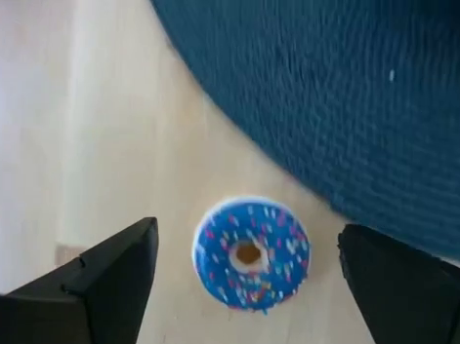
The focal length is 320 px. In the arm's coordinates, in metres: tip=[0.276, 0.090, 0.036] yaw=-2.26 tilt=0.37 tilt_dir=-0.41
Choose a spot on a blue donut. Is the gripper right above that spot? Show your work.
Blue donut: pixel (251, 255)
Where the gripper would land: (253, 227)
Offset right in the image ≈ 0.000 m
Offset up in the image ≈ -0.012 m
Image right, in the arm's axes = (cos(yaw), sin(yaw)) = (cos(-2.26), sin(-2.26)) = (-0.636, -0.772)
Image up, in the arm's axes = (-sin(yaw), cos(yaw)) = (0.772, -0.636)
Move = offset right × image right + offset up × image up = 0.000 × (-0.636, -0.772) + (-0.012) × (0.772, -0.636) = (-0.009, 0.008) m
New position = tip + move = (0.276, 0.090) + (-0.009, 0.008) = (0.267, 0.098) m
Distance to move = √((-0.009)² + 0.008²) = 0.012 m
Lined up (within 0.02 m)? 0.012 < 0.02, so yes
